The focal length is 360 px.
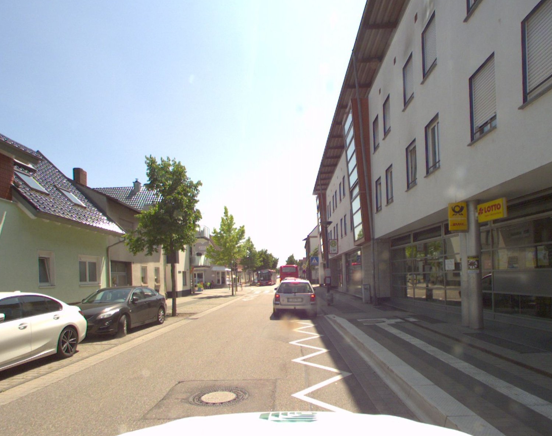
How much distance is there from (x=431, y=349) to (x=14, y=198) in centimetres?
1421

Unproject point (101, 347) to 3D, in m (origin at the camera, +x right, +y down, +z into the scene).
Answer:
(-4.09, 3.01, 8.08)

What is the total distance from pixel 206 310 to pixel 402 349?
42.6 feet

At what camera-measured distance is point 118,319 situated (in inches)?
380

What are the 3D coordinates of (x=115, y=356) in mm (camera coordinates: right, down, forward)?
(-3432, 2910, 7320)

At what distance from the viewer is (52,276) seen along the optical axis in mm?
14609

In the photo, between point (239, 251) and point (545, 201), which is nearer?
point (545, 201)

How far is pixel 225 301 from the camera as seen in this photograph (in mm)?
24436

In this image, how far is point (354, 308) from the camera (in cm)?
1562

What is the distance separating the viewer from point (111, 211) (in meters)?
20.4

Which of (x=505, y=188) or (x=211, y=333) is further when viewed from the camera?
(x=211, y=333)

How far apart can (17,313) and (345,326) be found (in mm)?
7235

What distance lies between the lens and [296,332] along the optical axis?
9523 millimetres

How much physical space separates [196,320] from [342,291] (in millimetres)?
17631

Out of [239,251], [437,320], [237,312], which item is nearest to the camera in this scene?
[437,320]

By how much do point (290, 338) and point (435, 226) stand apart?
8183mm

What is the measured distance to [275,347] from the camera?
7.40 metres

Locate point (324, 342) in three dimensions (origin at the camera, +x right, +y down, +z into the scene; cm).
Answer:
(111, 281, 779)

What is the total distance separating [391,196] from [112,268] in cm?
1582

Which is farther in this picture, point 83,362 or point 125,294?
point 125,294

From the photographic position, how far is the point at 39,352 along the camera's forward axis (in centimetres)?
650

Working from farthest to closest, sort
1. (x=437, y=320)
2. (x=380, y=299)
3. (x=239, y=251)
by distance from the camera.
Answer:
(x=239, y=251)
(x=380, y=299)
(x=437, y=320)

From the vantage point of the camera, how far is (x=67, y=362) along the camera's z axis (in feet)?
22.2
